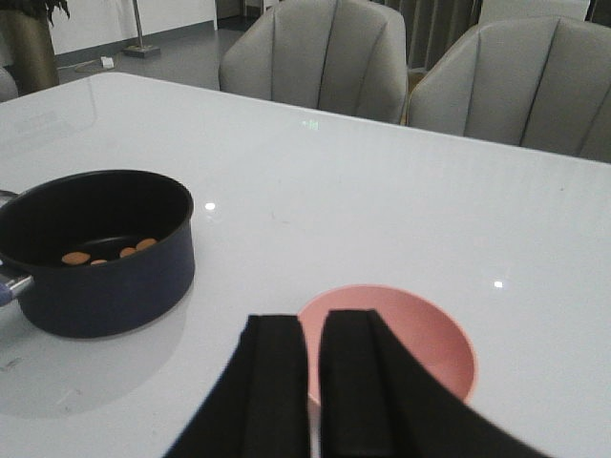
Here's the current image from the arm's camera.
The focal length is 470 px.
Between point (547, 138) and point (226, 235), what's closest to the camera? Comparing point (547, 138) with point (226, 235), the nearer to the camera is point (226, 235).
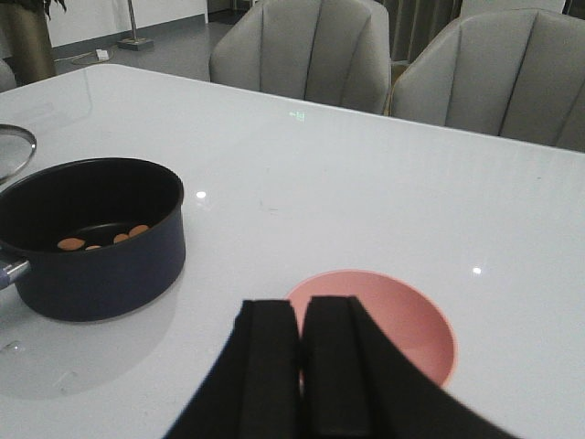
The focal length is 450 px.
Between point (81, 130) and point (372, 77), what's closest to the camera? Comparing point (81, 130) with point (372, 77), the nearer to the camera is point (81, 130).
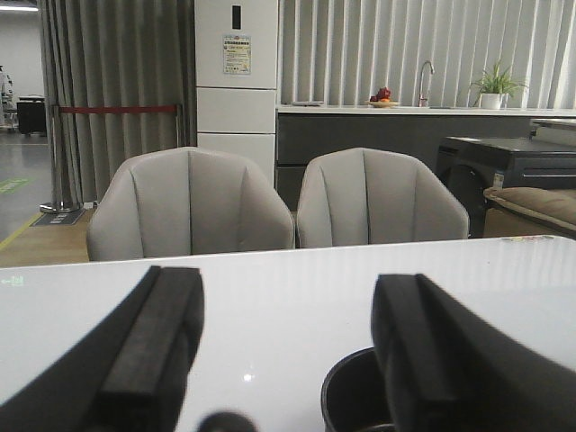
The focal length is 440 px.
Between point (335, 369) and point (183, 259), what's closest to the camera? Comparing point (335, 369) with point (183, 259), the nearer to the camera is point (335, 369).
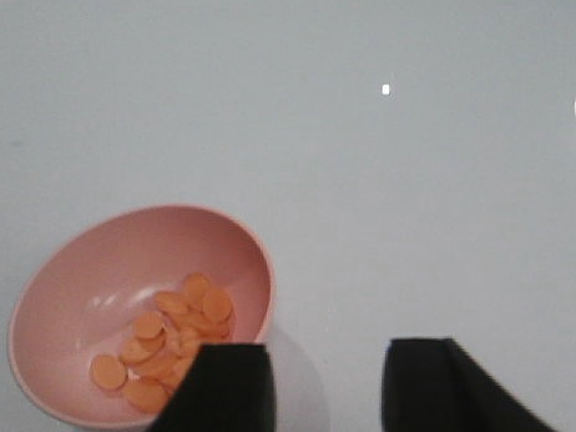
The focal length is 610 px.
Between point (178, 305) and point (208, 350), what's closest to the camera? Comparing point (178, 305) with point (208, 350), the nearer to the camera is point (208, 350).
